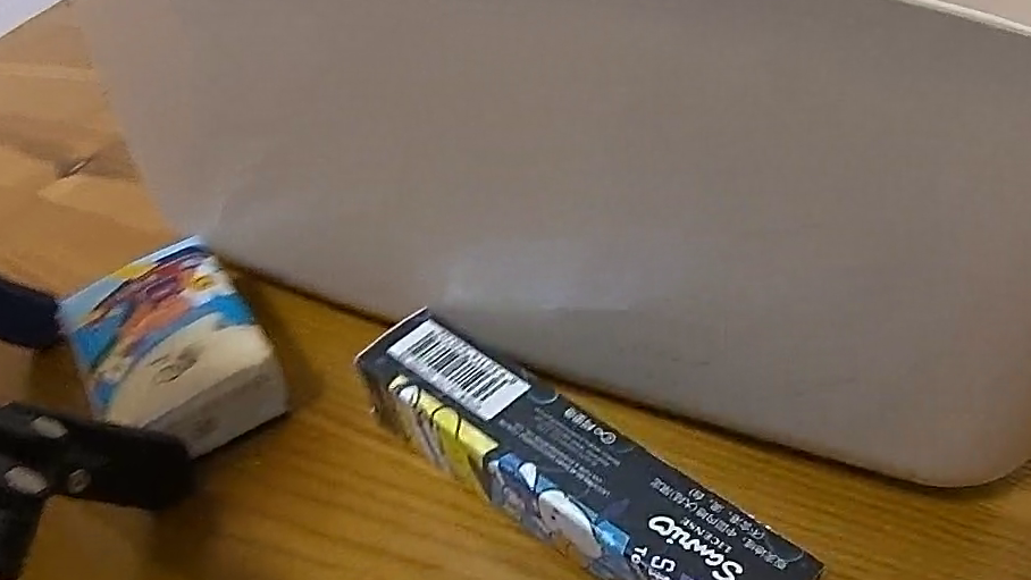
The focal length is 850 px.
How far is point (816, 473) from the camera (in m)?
0.198
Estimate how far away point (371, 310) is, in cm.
21.9
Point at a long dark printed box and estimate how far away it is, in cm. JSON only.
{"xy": [645, 527], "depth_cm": 16.0}
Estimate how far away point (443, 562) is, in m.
0.182
